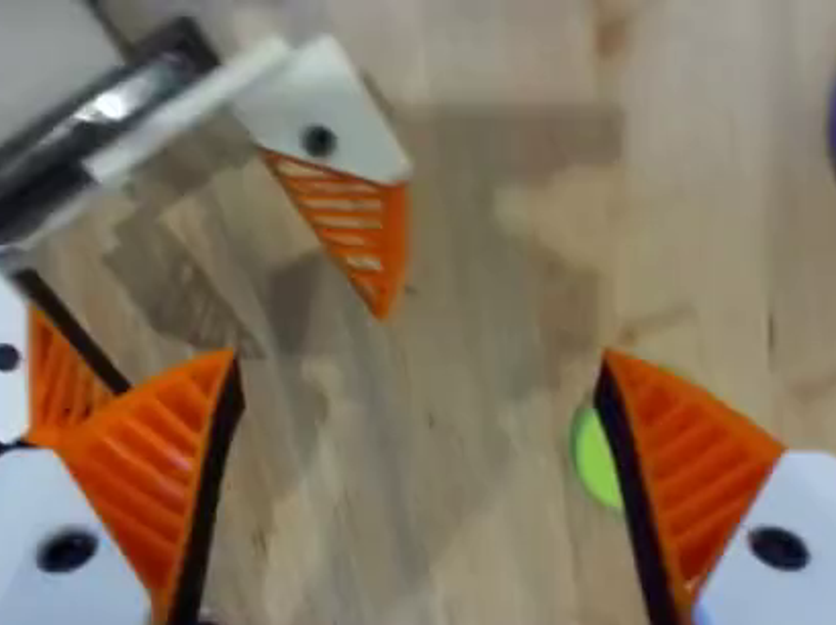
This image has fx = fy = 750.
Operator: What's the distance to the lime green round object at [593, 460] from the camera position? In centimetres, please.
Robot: It's roughly 45.3 centimetres from the lens.
